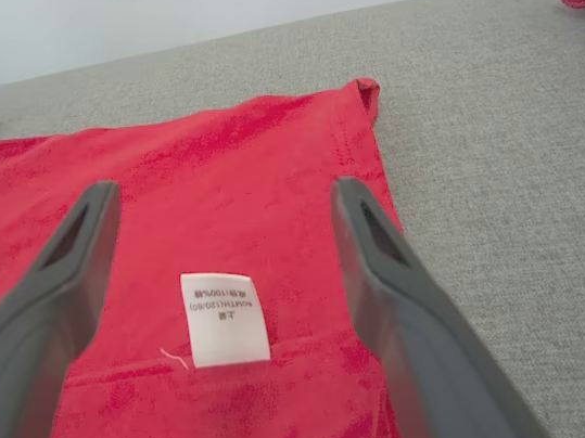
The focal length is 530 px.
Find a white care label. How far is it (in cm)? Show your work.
Pixel: (226, 323)
Opposite edges: (218, 273), (232, 363)
Span in pixels = √((232 − 218)² + (363 − 273)²) = 91 px
Real span ≈ 3.1 cm
Distance = focal length × real span ÷ span in pixels = 530 × 3.1 ÷ 91 = 18.1 cm
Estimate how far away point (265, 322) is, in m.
0.191
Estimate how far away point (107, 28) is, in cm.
62.9
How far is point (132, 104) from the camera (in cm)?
36.5
